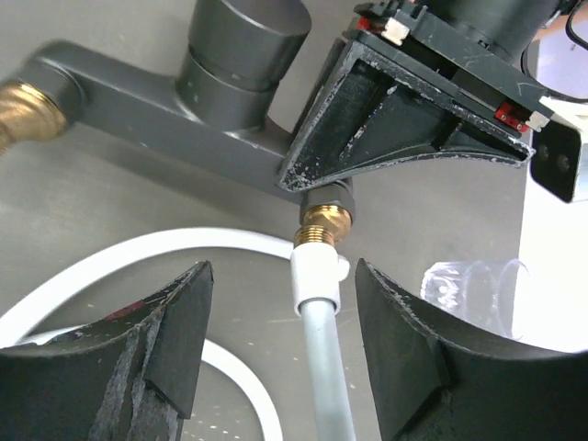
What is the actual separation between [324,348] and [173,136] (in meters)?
0.129

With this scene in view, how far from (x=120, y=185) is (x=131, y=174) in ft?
0.034

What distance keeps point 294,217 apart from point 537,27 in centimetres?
20.6

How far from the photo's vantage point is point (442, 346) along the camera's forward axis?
0.225 feet

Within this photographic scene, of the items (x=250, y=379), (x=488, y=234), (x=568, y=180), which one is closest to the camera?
(x=568, y=180)

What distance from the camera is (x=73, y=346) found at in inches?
2.65

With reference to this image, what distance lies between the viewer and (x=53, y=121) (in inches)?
6.13

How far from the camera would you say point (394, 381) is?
9.4 centimetres

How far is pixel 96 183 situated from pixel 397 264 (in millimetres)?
298

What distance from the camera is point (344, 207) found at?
18.8 centimetres

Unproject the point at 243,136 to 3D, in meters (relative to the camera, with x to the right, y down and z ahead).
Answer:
(-0.026, -0.045, 0.186)

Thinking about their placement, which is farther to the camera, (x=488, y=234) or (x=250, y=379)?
(x=488, y=234)

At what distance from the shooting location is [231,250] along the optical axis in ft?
0.911

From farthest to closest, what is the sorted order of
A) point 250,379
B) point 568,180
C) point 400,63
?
point 250,379 → point 568,180 → point 400,63

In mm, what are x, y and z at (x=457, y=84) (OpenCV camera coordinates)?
(74, -63, 161)

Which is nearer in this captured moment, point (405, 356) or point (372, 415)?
point (405, 356)

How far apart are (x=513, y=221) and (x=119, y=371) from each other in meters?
0.618

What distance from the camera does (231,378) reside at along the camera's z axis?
0.898ft

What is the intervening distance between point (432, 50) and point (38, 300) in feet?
0.743

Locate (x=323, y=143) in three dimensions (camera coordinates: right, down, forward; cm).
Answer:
(1.5, -4.0, 17.9)

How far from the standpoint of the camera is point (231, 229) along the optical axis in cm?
26.6

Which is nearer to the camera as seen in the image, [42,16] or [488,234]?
[42,16]

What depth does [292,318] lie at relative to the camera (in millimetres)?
308
